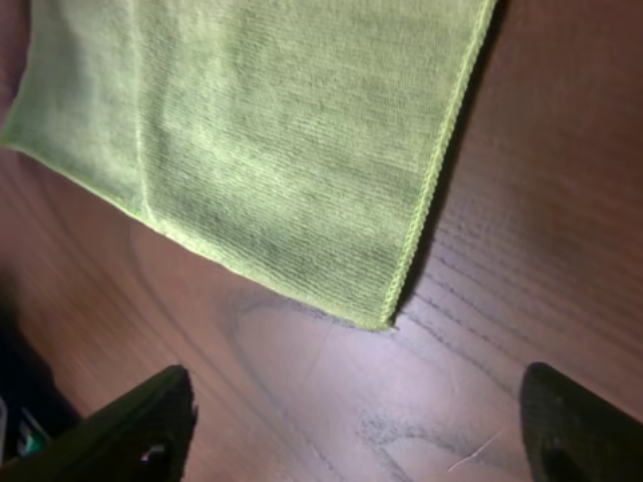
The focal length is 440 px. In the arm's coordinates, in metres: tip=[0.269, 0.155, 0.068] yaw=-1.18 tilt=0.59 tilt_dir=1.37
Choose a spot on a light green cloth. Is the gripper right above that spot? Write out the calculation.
Light green cloth: at (249, 115)
Spot straight below the gripper: (455, 310)
Offset right in the picture ≈ -0.097 m
Offset up in the picture ≈ 0.079 m
Picture right, in the arm's axes = (cos(yaw), sin(yaw)) = (cos(-1.18), sin(-1.18)) = (0.381, -0.925)
Picture up, in the arm's axes = (-sin(yaw), cos(yaw)) = (0.925, 0.381)
Move = offset right × picture right + offset up × picture up = -0.097 × (0.381, -0.925) + 0.079 × (0.925, 0.381) = (0.036, 0.120) m
New position = tip + move = (0.269, 0.155) + (0.036, 0.120) = (0.305, 0.275) m
Distance to move = √(0.036² + 0.120²) = 0.125 m
Lined up (within 0.02 m)? 0.125 ≥ 0.02, so no
